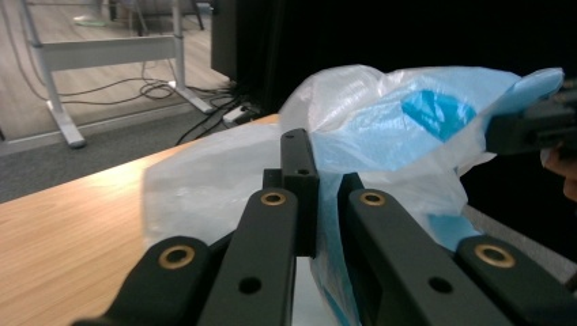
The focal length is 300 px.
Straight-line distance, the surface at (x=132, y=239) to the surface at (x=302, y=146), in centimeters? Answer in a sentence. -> Taking depth into account, the surface at (x=132, y=239) and the surface at (x=302, y=146) are 38.1 cm apart.
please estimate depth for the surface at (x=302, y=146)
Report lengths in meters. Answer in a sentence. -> Seen from the camera, the surface at (x=302, y=146) lies at a depth of 0.104 m.
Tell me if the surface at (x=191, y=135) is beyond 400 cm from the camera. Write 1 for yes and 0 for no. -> 0
